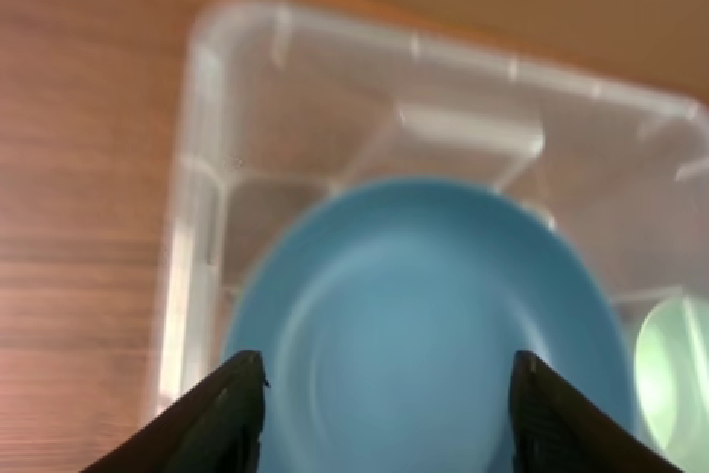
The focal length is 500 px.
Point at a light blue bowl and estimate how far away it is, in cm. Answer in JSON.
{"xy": [417, 282], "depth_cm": 28.4}
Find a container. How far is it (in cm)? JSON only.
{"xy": [337, 101], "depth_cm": 24.0}
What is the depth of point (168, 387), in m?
0.144
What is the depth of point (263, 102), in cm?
23.8
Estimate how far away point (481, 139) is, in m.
0.265
